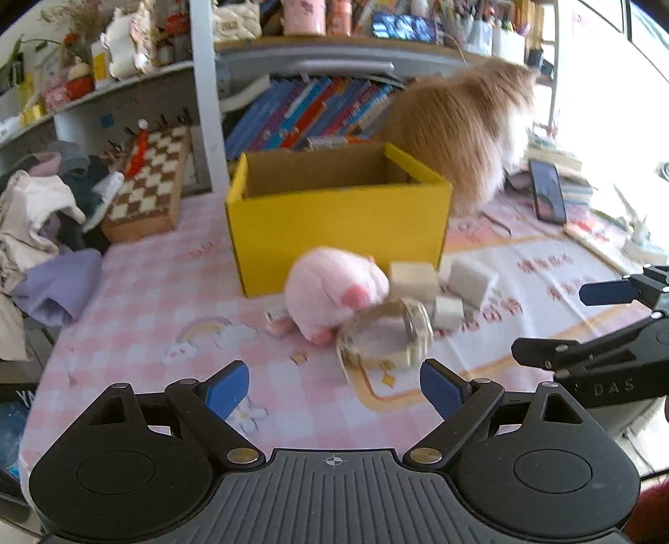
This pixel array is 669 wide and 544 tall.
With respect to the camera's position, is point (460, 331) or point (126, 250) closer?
point (460, 331)

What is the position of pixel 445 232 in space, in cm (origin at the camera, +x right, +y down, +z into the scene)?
(12.6, -6.5, 33.9)

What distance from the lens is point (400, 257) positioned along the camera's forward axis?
348mm

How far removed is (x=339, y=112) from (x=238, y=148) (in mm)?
252

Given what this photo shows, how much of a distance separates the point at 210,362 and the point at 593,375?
29.4 cm

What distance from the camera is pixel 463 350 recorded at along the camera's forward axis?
0.28 m

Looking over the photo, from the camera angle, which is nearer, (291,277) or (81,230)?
(291,277)

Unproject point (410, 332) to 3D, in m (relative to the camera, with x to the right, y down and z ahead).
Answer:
(0.065, 0.037, 0.264)

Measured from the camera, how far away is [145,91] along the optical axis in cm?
64.7

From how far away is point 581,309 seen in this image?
1.050 ft

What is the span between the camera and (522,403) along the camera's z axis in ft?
0.26

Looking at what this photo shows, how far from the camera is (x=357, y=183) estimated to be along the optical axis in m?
0.49

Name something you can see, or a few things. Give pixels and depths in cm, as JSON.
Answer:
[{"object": "chessboard", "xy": [146, 184], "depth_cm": 48.1}, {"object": "cream wristwatch", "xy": [387, 335], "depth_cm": 30.2}, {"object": "pink plush toy", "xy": [335, 285], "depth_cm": 24.9}, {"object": "yellow cardboard box", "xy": [339, 226], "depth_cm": 30.7}]

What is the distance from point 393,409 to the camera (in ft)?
0.78

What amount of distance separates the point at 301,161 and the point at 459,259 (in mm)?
282

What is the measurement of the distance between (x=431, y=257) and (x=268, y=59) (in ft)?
2.38

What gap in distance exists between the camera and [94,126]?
2.012 ft

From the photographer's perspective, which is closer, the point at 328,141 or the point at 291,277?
the point at 291,277
